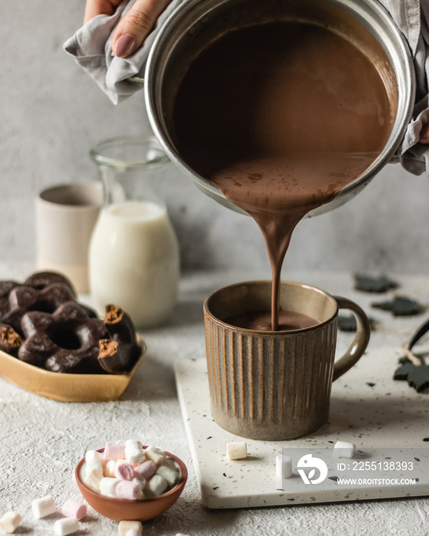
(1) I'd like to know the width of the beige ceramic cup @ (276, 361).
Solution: 10.0 centimetres
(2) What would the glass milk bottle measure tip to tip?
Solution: 16.0 centimetres
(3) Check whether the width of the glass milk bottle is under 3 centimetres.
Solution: No
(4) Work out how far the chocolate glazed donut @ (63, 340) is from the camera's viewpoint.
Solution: 78.1 centimetres
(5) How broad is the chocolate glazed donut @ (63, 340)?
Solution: 6.0 centimetres
